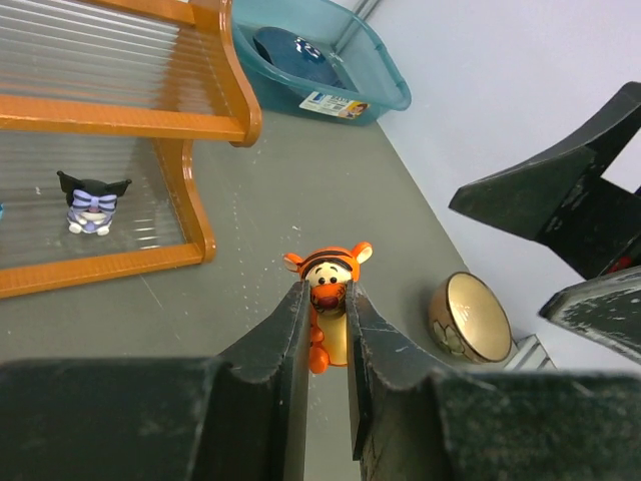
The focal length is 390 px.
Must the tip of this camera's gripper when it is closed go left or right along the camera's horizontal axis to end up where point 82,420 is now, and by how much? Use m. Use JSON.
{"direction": "left", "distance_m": 0.020}

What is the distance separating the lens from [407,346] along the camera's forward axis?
0.09 metres

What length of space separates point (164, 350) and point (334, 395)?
7.21 inches

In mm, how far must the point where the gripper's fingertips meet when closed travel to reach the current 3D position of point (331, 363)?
30

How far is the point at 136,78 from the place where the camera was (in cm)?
27.8

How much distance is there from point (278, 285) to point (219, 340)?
98 millimetres

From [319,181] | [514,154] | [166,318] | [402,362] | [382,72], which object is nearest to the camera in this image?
[402,362]

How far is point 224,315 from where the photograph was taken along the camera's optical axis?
0.39m

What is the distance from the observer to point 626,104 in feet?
0.68

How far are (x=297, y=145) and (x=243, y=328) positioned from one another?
0.31 meters

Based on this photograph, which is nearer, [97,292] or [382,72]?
[97,292]

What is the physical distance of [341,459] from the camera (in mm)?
390

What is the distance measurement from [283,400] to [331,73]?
711mm

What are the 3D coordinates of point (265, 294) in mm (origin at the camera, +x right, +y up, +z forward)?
(-66, -59, 433)

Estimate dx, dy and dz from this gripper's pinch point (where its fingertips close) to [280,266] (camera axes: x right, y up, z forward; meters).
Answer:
(-0.054, -0.010, 0.315)

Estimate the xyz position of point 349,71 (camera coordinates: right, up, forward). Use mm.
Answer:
(48, 351, 807)

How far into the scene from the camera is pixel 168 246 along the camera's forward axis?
371mm

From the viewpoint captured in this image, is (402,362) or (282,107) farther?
(282,107)

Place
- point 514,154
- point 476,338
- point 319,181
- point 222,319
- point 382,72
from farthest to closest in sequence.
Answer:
point 382,72 → point 514,154 → point 319,181 → point 476,338 → point 222,319

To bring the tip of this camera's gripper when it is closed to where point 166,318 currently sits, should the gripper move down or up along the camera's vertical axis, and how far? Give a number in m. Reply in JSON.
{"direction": "down", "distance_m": 0.052}

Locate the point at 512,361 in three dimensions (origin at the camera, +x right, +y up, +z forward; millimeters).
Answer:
(310, -200, 646)

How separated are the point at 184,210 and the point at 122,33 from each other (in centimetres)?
16.6

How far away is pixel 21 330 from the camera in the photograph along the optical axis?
29.3cm

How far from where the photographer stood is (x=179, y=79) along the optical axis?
30.2 centimetres

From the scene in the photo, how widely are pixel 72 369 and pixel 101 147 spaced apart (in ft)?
1.42

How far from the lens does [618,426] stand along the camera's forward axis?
30 mm

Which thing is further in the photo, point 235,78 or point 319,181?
point 319,181
